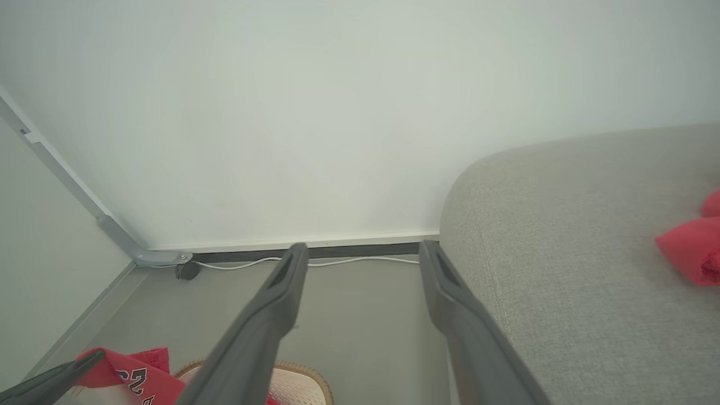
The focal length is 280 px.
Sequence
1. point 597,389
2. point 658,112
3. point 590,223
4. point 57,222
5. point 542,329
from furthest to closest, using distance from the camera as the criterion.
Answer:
point 57,222, point 658,112, point 590,223, point 542,329, point 597,389

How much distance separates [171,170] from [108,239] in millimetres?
334

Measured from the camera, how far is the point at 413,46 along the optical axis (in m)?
0.43

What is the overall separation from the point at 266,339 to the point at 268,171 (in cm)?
59.4

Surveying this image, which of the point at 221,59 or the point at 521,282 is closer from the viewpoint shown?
the point at 521,282

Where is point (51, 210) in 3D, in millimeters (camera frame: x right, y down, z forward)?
(-746, 19, 651)

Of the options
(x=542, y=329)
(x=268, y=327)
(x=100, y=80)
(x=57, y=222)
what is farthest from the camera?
(x=57, y=222)

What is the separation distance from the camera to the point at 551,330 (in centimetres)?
18.1

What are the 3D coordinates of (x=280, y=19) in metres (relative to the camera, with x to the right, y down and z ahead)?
(-0.121, -0.287, 0.432)

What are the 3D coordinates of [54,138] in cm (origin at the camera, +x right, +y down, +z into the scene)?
(-72.7, -15.3, 64.0)

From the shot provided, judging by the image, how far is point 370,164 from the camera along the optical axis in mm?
583

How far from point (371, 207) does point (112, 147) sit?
62.2cm

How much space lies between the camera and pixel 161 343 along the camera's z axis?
645mm

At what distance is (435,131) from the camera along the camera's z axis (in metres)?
0.52

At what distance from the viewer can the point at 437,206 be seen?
0.63m

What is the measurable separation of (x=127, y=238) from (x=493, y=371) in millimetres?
1031

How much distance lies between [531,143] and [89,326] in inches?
44.58

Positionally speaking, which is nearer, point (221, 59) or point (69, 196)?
point (221, 59)

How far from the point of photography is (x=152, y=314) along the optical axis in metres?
0.74

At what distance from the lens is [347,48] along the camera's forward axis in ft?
1.46

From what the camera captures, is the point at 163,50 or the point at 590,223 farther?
the point at 163,50

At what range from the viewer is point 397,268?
0.68 m

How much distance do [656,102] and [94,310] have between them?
4.269 ft
